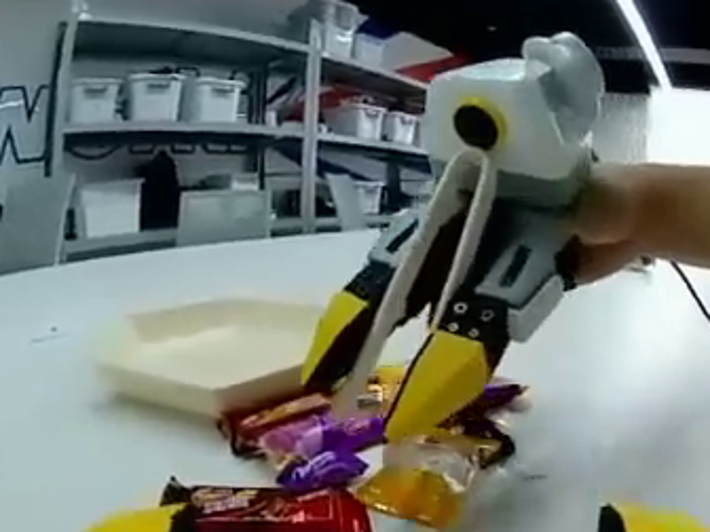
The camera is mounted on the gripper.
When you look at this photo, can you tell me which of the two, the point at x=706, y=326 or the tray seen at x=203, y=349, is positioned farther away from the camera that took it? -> point at x=706, y=326
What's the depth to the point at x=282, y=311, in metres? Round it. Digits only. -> 0.43
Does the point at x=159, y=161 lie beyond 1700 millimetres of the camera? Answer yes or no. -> yes
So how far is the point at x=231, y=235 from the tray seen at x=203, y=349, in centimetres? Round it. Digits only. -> 188
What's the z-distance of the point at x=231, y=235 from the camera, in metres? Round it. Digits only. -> 2.19
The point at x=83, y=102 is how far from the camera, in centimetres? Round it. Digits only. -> 178
